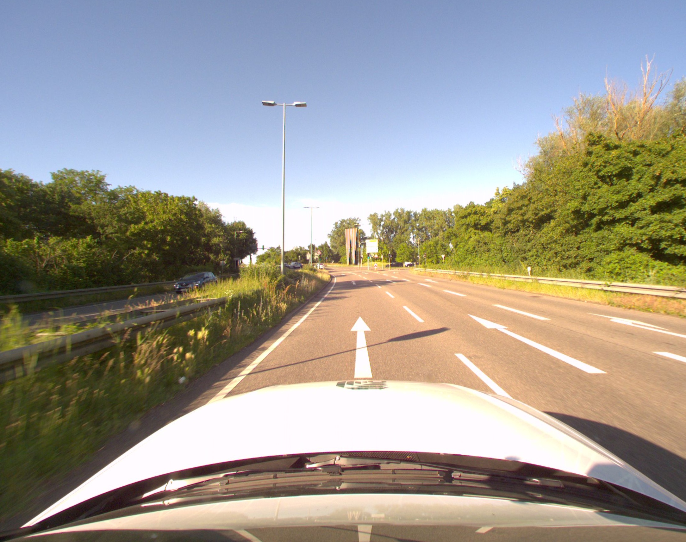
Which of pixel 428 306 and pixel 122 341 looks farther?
pixel 428 306

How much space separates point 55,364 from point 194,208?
30553 mm

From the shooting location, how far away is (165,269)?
30.5 metres

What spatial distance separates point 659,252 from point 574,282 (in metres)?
7.20

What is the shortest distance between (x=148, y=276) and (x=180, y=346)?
90.3ft

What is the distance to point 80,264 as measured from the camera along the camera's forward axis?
2176 cm

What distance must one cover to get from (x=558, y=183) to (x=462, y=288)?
11462mm

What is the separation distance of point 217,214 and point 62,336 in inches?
1844

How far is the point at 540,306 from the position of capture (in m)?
9.92

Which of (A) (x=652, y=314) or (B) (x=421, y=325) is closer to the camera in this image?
(B) (x=421, y=325)

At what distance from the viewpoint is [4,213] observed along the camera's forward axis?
111 feet

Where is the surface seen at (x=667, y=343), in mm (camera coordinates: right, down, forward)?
(5818, 1278, 5246)

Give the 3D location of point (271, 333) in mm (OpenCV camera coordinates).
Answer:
(-1582, 1377, 6957)

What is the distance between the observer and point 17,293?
16.5m

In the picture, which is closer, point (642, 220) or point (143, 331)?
point (143, 331)

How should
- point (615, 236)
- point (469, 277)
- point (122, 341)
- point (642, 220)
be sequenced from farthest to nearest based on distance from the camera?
point (469, 277), point (615, 236), point (642, 220), point (122, 341)

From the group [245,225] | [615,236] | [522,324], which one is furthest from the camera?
[245,225]

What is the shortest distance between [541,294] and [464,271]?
391 inches

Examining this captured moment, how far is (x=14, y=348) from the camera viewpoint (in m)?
3.13

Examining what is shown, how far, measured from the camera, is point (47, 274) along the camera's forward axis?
71.4 feet

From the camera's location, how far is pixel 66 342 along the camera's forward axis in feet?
11.0

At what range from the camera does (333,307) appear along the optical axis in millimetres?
11075

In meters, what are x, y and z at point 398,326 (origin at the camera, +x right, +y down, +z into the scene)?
(1.35, 1.31, 7.36)
